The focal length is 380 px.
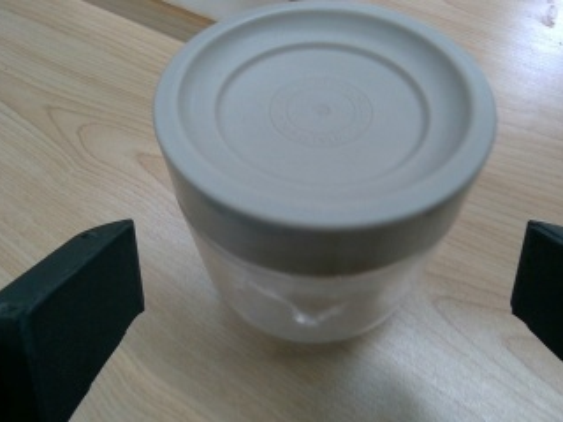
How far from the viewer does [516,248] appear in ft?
0.53

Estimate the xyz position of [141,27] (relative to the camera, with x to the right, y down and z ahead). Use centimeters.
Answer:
(-9.7, -12.7, 26.6)

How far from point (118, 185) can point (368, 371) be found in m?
0.14

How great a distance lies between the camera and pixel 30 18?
27.6 centimetres

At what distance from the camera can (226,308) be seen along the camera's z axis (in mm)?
150

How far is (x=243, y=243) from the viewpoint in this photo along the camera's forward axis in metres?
0.08

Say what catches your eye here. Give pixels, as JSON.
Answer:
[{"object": "jar", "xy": [319, 167]}]

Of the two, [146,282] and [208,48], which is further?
[146,282]

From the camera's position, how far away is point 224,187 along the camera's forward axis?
0.238 feet

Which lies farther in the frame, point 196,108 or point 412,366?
point 412,366

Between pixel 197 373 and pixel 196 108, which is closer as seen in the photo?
pixel 196 108

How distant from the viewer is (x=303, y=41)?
0.11 m

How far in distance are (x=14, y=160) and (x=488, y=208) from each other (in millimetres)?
234

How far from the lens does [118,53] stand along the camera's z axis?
249 millimetres

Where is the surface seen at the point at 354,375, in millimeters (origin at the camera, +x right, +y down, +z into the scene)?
(26, 58, 135)

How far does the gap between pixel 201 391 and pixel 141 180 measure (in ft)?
0.34

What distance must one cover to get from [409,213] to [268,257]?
2.9cm

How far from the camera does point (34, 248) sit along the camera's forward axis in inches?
6.63
